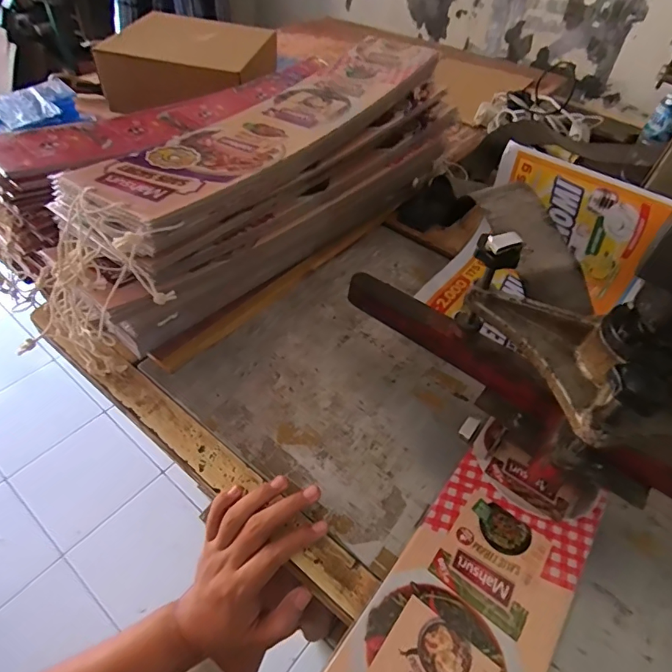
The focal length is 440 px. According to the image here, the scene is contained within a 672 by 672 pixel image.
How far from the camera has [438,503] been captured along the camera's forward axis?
15.50 inches

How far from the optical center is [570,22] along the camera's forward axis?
54.34 inches

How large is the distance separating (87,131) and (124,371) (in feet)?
1.070

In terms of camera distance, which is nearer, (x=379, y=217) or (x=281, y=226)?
(x=281, y=226)

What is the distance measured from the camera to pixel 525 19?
145.2cm

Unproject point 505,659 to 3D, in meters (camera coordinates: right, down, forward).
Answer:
(0.123, 0.234, 0.322)

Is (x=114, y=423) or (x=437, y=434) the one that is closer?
(x=437, y=434)

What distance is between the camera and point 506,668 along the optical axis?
0.318 m

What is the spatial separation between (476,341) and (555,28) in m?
1.507

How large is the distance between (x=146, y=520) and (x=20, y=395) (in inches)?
31.20

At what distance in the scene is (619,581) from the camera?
36.6 cm

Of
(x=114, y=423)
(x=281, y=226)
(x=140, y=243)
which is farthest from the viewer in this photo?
(x=114, y=423)

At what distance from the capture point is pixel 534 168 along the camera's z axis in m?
0.561

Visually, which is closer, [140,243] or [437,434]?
[140,243]

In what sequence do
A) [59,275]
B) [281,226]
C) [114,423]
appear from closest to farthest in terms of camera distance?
1. [59,275]
2. [281,226]
3. [114,423]

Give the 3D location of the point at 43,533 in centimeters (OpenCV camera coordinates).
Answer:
(-78.3, 52.8, 118.8)

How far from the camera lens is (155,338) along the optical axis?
47.0 cm

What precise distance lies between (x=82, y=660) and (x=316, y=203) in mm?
515

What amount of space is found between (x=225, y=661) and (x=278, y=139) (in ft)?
2.205

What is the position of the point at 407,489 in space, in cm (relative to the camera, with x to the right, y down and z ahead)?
(6.5, 13.9, 40.5)

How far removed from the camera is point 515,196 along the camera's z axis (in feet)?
1.523

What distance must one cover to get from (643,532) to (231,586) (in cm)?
36.1

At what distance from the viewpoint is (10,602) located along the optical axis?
1.095 metres
